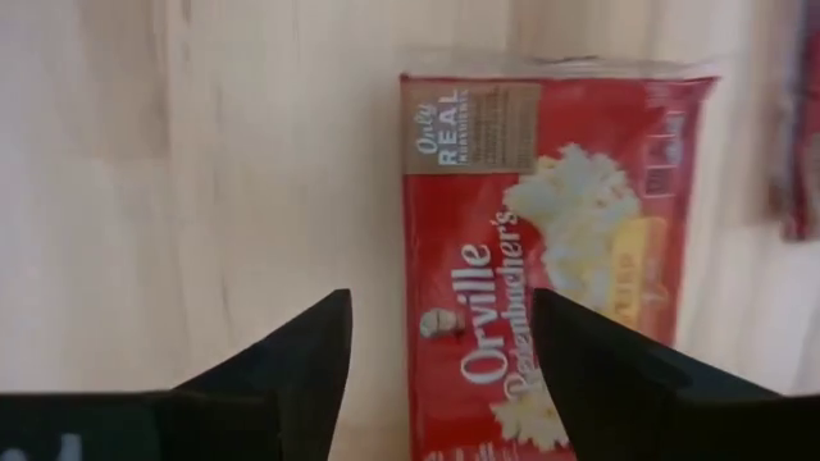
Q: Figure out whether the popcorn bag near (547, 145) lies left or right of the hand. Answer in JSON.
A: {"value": "right"}
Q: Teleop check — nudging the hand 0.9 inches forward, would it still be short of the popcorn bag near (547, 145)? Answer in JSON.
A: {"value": true}
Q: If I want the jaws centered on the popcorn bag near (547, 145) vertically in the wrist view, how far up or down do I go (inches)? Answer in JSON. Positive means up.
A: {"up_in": 1.4}
